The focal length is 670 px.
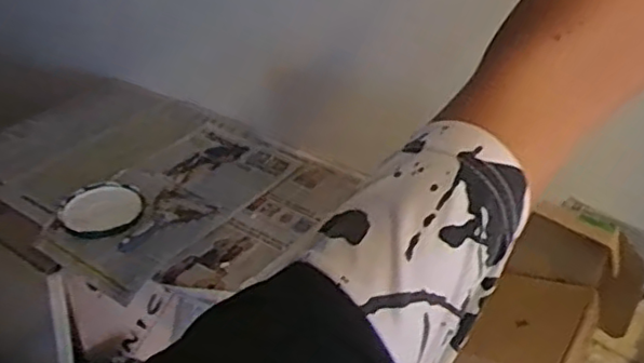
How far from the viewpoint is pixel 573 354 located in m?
1.001

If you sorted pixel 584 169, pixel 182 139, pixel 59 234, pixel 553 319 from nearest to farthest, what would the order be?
pixel 553 319
pixel 584 169
pixel 59 234
pixel 182 139

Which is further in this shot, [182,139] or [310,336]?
[182,139]

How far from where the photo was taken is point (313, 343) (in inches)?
10.29

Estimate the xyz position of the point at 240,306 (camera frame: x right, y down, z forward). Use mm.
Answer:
(-32, 48, 261)

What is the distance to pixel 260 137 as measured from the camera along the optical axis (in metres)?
1.834

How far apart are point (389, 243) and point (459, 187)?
1.40 inches

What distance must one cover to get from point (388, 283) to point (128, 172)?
1345 mm

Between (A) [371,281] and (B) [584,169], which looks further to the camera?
(B) [584,169]

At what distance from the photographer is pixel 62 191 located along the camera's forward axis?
5.073 ft

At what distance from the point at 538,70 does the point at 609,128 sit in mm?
897

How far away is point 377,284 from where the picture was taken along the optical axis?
0.834 ft

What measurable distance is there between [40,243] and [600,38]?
133.9 centimetres

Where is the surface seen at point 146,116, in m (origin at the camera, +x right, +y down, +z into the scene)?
(-0.446, -0.166, 1.715)

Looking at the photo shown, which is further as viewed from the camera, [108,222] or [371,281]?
[108,222]

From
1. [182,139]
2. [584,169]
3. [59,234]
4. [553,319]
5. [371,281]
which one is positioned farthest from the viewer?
[182,139]

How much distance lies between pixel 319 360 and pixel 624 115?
970 mm

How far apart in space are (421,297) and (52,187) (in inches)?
57.07

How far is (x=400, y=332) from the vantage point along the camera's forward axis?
254 millimetres

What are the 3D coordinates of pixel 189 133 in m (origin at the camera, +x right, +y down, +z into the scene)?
(-0.336, -0.122, 1.714)

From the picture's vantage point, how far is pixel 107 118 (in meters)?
1.731

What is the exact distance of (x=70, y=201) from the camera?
1.432 metres

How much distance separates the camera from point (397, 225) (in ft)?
0.867
